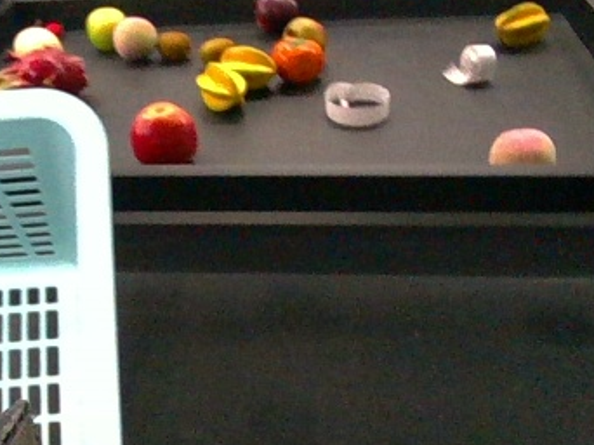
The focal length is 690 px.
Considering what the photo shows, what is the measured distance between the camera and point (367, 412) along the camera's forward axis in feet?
2.083

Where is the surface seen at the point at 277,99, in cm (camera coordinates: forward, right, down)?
(114.7, -3.4, -19.9)

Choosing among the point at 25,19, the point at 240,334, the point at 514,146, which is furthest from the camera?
the point at 25,19

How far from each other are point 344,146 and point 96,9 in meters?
0.730

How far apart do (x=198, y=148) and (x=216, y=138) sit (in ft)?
0.120

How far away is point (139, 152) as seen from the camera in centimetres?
98.0

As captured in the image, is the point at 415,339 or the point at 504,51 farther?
the point at 504,51

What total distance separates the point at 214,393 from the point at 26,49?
84.1 centimetres

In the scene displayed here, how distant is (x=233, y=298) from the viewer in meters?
0.762

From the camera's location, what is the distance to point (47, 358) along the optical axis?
0.497 meters

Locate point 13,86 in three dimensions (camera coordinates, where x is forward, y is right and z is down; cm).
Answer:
(108.7, -45.3, -21.7)

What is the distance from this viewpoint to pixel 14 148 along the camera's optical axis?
38.3 cm

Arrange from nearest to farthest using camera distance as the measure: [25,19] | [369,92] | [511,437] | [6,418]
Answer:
1. [6,418]
2. [511,437]
3. [369,92]
4. [25,19]

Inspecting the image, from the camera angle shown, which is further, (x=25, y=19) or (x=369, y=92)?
(x=25, y=19)

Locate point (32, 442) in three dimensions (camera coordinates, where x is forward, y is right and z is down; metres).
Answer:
(0.094, -0.037, 0.031)

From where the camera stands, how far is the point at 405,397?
649mm

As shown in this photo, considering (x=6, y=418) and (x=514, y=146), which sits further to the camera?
(x=514, y=146)

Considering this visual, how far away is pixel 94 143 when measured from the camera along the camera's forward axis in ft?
1.204

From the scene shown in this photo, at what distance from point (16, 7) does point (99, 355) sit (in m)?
1.301

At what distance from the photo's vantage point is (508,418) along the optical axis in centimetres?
62.7

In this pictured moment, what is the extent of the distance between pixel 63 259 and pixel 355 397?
30.4 centimetres

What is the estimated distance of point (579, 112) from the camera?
3.546 feet

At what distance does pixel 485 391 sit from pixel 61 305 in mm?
395
